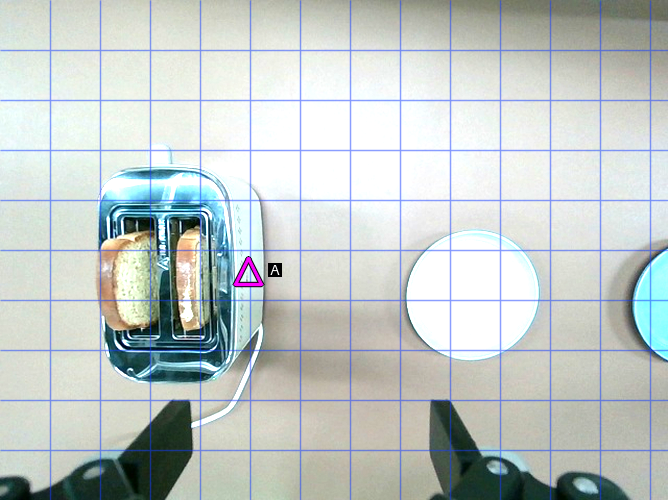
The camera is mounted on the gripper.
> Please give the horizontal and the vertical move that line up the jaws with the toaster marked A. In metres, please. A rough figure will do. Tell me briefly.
Move 0.11 meters to the left and 0.01 meters up.
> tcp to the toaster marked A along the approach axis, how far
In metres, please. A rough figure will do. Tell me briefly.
Roughly 0.36 meters ahead of the tips.
